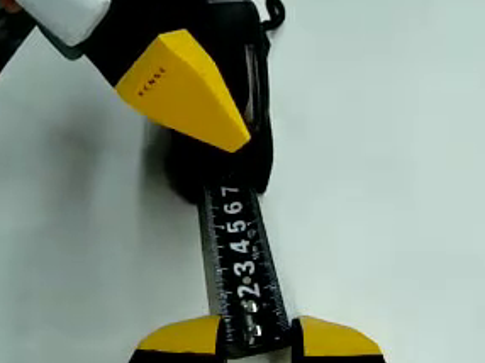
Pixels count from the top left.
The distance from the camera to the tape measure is thirteen centimetres.
